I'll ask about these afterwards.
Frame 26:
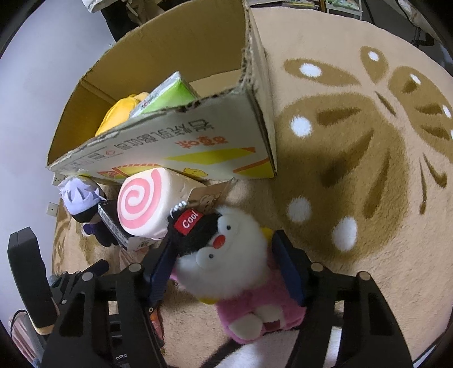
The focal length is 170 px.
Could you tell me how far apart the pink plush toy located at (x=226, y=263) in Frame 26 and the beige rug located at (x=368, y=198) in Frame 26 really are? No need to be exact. approx. 13 cm
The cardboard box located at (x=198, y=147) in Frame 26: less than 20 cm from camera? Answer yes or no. yes
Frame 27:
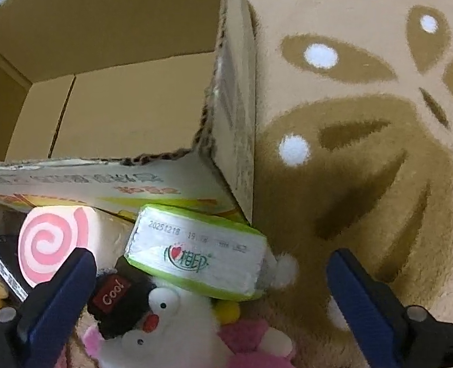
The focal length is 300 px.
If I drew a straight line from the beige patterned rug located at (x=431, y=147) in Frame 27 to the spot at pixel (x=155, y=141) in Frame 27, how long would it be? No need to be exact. approx. 20 cm
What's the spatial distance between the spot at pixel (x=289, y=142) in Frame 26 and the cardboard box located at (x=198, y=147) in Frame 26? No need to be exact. approx. 10 cm
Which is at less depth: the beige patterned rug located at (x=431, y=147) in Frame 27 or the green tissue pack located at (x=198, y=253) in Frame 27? the green tissue pack
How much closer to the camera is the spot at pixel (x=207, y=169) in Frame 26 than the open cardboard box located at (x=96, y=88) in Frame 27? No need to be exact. 12 cm
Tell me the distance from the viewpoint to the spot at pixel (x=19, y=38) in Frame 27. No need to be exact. approx. 20 cm
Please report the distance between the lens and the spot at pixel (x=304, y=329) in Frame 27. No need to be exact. approx. 15 cm
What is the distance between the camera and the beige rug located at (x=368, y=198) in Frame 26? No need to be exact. approx. 11 cm
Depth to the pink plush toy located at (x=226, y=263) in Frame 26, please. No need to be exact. approx. 9 cm
